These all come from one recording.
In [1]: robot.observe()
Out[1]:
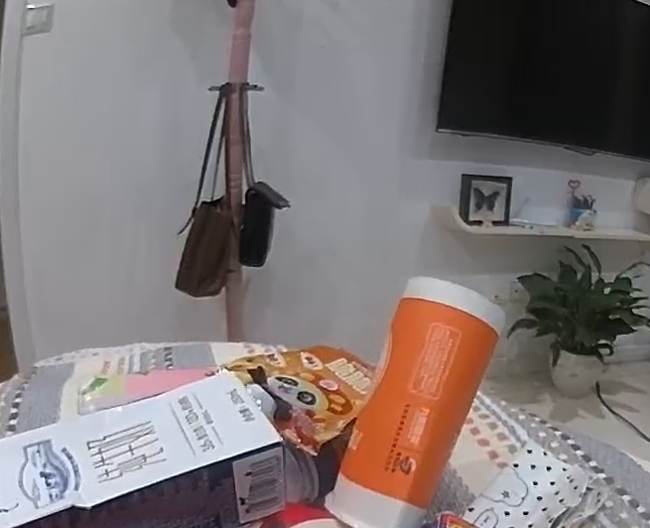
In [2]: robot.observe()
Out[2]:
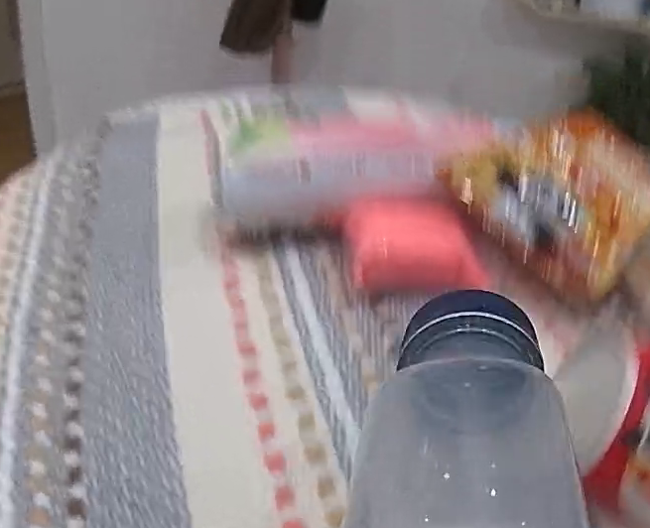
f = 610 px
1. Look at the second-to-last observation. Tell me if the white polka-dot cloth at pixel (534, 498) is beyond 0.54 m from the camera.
Nope.
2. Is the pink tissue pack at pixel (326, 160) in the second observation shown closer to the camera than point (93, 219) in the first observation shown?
Yep.
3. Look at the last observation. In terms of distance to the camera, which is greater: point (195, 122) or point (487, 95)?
Point (487, 95).
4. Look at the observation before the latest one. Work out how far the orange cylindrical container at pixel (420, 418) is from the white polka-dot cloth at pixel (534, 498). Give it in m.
~0.11 m.
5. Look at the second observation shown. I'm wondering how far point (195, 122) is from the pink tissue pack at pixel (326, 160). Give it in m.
~0.15 m.
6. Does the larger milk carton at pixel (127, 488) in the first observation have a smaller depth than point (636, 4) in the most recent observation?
Yep.
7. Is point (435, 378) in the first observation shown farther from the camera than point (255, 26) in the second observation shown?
Nope.
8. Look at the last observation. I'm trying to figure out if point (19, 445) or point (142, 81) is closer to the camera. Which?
Point (19, 445).
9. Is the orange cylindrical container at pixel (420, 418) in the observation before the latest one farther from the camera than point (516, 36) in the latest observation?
Nope.
